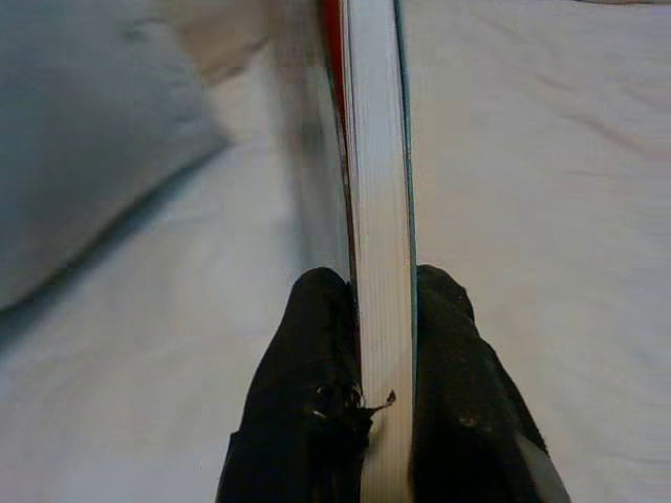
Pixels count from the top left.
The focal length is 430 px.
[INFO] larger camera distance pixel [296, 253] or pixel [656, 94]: pixel [656, 94]
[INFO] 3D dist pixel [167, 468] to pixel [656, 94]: 0.636 metres
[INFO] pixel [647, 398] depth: 0.242 metres
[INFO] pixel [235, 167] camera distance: 0.403 metres
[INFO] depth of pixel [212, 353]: 0.260 metres
